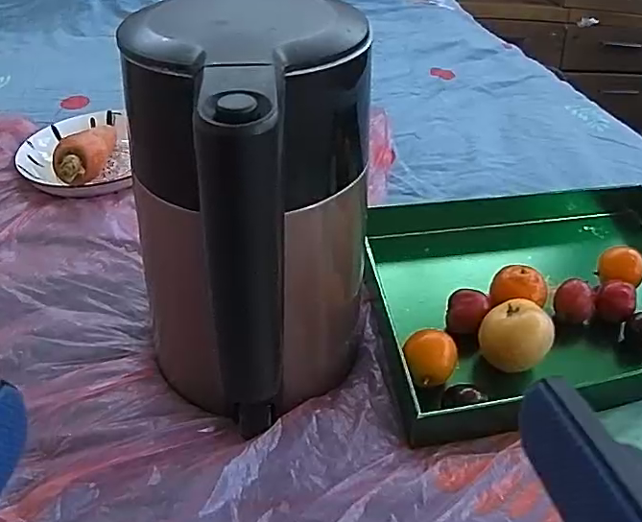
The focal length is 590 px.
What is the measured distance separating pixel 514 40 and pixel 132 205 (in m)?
1.488

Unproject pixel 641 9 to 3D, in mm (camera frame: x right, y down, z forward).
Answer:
(1086, -801, 1626)

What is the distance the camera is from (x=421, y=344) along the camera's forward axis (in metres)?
0.375

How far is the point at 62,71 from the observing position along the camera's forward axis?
838mm

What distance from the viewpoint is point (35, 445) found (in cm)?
32.9

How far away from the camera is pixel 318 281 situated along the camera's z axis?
0.324 meters

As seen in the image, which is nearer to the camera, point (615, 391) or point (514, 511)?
point (514, 511)

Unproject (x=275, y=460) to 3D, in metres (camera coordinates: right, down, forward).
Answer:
(-0.024, 0.115, 0.328)

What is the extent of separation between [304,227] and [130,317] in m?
0.202

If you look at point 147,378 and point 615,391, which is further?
point 147,378

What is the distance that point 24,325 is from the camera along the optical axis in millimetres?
409

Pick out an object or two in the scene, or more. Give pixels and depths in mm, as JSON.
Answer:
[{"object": "tall black-and-copper kettle", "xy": [246, 201], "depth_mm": 207}, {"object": "yellow apple", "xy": [515, 334], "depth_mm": 375}, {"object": "green tray", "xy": [538, 233], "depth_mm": 517}]

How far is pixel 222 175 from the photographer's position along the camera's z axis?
0.657 ft

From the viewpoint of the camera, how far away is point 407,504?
0.305 meters

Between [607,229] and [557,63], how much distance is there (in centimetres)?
140.0

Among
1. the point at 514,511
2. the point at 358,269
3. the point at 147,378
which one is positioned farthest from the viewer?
the point at 147,378

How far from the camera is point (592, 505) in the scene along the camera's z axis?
8.4 cm

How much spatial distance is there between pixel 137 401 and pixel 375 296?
7.19 inches
